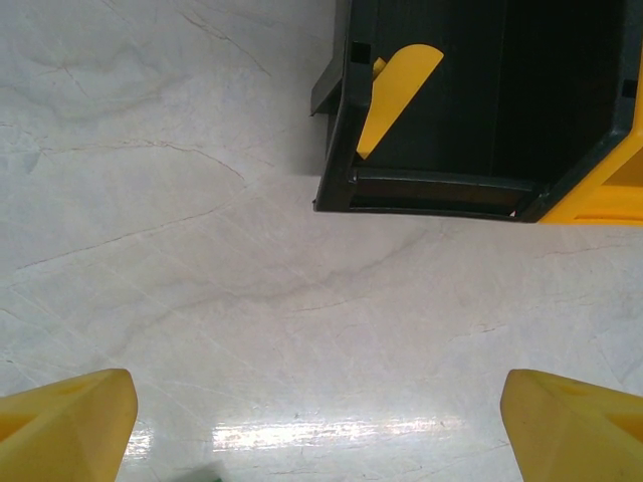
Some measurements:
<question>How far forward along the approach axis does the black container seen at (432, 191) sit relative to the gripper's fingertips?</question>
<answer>4.3 in</answer>
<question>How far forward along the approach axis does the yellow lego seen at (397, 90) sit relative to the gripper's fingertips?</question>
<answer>5.0 in</answer>
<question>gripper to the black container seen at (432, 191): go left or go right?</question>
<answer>right</answer>
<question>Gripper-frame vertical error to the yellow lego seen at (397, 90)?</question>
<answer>2.2 in up</answer>
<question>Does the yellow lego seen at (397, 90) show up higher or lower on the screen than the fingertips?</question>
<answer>higher</answer>
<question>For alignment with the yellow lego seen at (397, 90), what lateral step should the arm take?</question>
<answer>1.5 in to the right</answer>
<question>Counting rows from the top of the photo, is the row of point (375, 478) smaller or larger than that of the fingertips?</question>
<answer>larger</answer>
